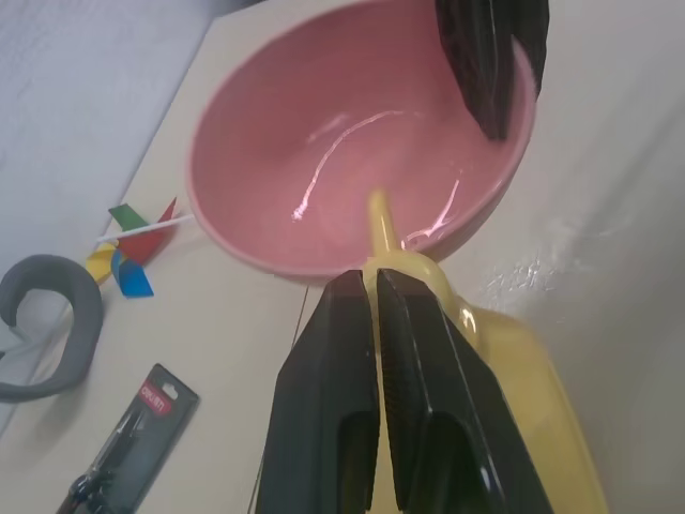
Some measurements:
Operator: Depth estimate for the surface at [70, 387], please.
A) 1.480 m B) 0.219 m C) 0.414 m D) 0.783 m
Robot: C) 0.414 m
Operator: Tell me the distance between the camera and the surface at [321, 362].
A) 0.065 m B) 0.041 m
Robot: A) 0.065 m
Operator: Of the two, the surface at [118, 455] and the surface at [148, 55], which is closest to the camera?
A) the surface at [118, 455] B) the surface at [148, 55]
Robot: A) the surface at [118, 455]
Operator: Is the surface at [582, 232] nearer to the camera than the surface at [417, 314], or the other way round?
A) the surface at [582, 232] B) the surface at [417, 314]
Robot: B) the surface at [417, 314]
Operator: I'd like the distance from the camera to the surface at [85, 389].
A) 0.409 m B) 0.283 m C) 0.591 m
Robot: A) 0.409 m
